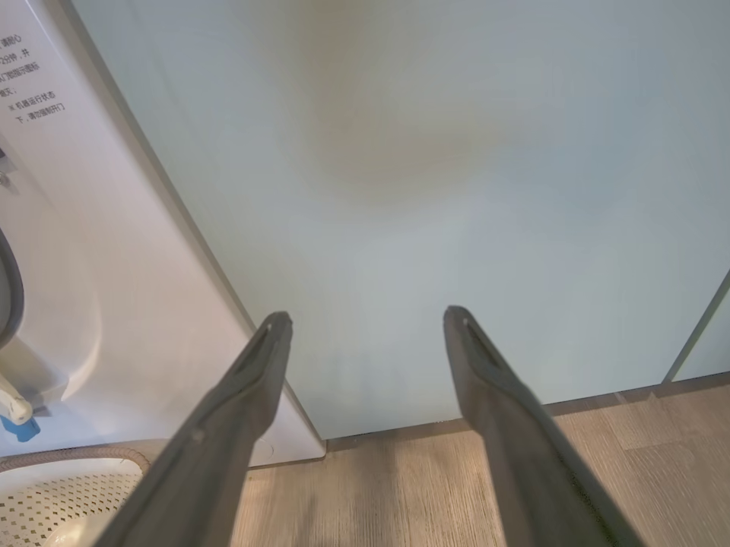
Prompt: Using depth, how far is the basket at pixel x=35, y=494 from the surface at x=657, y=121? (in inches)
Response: Roughly 29.9 inches.

